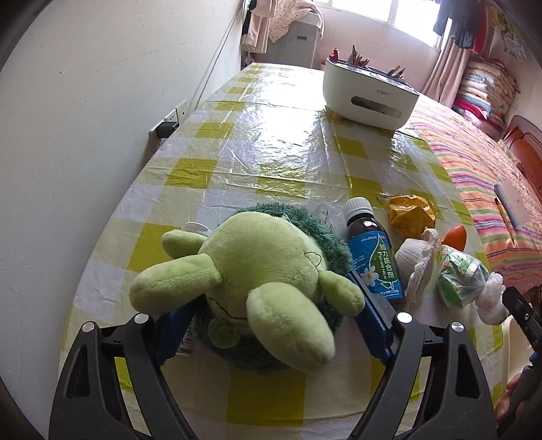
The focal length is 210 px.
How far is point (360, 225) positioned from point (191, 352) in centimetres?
17.8

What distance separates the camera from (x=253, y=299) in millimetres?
69

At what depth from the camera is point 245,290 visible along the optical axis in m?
0.08

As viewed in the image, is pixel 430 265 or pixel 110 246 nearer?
pixel 430 265

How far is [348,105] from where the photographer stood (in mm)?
343

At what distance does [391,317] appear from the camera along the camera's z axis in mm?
71

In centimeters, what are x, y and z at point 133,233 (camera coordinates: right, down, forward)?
(-14.6, 1.2, 18.6)

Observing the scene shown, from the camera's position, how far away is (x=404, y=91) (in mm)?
285

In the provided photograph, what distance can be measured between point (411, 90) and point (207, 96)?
88.2 cm

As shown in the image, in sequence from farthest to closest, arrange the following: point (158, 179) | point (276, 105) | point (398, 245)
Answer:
1. point (276, 105)
2. point (158, 179)
3. point (398, 245)

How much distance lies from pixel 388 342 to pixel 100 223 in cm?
54.6

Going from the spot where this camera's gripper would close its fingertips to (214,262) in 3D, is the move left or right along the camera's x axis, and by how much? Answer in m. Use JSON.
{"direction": "left", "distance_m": 0.023}

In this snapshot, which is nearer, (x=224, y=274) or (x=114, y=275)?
(x=224, y=274)

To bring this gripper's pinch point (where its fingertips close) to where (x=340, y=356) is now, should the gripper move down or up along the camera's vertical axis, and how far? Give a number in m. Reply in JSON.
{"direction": "down", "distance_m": 0.073}

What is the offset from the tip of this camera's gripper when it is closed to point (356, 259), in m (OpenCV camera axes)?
(0.069, -0.004, 0.028)

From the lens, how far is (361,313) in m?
0.08

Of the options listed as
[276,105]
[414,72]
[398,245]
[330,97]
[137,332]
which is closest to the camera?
[137,332]

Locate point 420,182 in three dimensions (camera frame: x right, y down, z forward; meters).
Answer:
(0.257, -0.068, 0.289)

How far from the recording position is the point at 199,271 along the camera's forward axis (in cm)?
7.3

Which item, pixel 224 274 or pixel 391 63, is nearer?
pixel 224 274

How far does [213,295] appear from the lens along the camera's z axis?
0.08 m

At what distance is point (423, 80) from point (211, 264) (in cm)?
315.7

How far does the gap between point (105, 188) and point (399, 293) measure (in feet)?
1.84

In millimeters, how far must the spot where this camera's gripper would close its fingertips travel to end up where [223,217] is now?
101

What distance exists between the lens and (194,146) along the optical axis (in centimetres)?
28.3

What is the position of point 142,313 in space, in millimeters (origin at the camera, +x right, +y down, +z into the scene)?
(-49, 35, 63)

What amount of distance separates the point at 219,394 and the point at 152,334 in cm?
9.5
